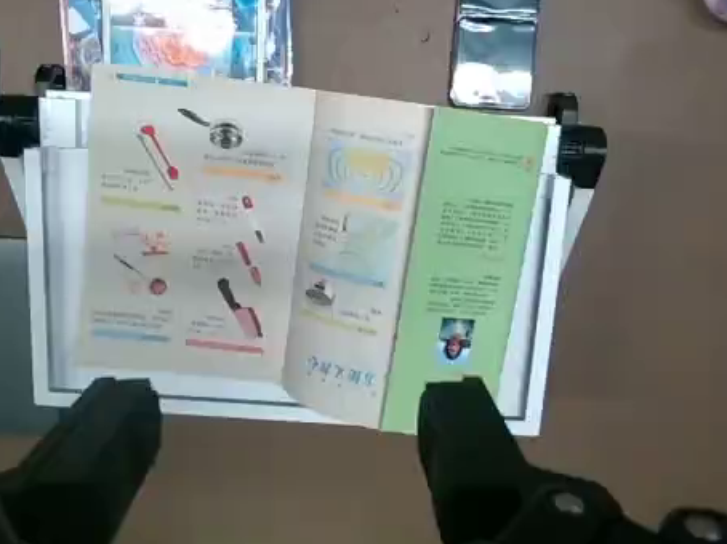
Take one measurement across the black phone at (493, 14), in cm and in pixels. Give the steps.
True span ~ 7.3 cm
Edges: (456, 11), (536, 18)
Span in the image = sqrt((536 - 456)**2 + (18 - 11)**2) = 80 px
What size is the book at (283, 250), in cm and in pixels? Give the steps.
True span ~ 32.6 cm
Edges: (87, 224), (516, 282)
Span in the image = sqrt((516 - 87)**2 + (282 - 224)**2) = 433 px
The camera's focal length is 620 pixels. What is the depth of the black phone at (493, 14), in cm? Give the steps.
Depth = focal length * true span / span in the image = 620 * 7.3 / 80 = 56.6 cm
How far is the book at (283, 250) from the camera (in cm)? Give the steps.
Depth = focal length * true span / span in the image = 620 * 32.6 / 433 = 46.7 cm
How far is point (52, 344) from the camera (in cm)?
50.3
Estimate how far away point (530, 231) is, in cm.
48.3
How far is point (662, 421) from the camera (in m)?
0.634
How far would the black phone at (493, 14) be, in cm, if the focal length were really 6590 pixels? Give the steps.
Depth = focal length * true span / span in the image = 6590 * 7.3 / 80 = 601.3 cm
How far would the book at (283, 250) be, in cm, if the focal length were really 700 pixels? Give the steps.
Depth = focal length * true span / span in the image = 700 * 32.6 / 433 = 52.7 cm
